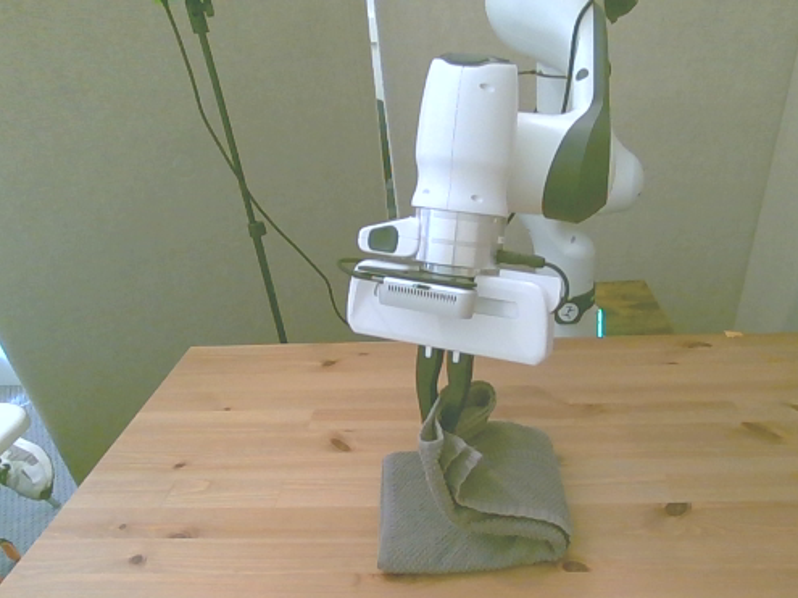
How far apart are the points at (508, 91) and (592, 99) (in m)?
0.132
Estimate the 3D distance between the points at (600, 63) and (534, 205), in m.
0.161
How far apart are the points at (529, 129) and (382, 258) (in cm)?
18.2
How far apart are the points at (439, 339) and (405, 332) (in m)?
0.035
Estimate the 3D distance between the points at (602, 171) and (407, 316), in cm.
22.5
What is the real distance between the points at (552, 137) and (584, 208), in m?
0.071
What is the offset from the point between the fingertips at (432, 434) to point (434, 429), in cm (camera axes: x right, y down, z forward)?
0.2, -0.6, -1.5
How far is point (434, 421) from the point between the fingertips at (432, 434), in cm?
2.2
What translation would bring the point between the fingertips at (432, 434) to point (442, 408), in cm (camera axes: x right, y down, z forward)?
1.1, -2.7, -2.3
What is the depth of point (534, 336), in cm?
55.6
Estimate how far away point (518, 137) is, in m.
0.583
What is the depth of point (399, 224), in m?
0.555
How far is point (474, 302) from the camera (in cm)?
56.9
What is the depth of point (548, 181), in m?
0.583
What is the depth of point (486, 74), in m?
0.503
